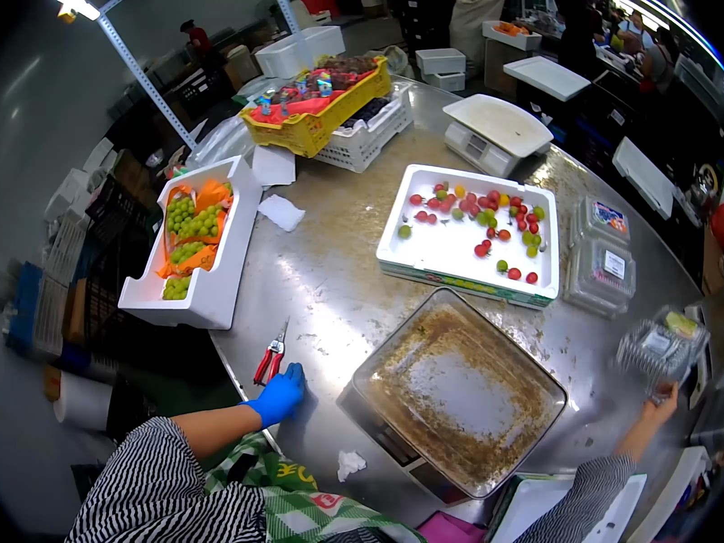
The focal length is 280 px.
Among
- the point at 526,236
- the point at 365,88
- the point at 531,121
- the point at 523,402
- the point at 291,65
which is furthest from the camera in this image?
the point at 291,65

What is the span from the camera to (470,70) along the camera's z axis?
2356mm

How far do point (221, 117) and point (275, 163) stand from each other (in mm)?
815

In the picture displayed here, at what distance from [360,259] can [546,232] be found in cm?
47.1

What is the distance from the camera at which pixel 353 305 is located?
0.63m

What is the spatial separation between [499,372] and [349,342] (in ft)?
1.05

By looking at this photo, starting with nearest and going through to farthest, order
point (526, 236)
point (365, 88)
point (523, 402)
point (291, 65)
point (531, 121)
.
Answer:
1. point (523, 402)
2. point (526, 236)
3. point (531, 121)
4. point (365, 88)
5. point (291, 65)

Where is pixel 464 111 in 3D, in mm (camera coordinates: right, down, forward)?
(311, -479, 693)

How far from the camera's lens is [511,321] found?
0.54 metres

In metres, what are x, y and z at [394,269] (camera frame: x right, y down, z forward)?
(0.071, -0.005, 0.604)

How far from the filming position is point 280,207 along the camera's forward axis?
0.82m

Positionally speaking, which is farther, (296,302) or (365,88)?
(365,88)

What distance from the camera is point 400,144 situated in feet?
2.87

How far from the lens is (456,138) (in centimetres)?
73.7

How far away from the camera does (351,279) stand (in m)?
0.67

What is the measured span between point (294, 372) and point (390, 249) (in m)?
0.34

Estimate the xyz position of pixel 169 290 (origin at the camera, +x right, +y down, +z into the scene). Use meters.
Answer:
(-0.525, 0.049, 0.626)

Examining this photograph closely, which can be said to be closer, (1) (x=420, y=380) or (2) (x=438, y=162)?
(1) (x=420, y=380)

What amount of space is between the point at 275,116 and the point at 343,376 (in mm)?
729

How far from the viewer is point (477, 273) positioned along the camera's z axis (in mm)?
557

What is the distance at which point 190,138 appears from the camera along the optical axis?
1072 millimetres

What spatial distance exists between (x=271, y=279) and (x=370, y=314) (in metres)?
0.28

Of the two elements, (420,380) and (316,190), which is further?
(316,190)
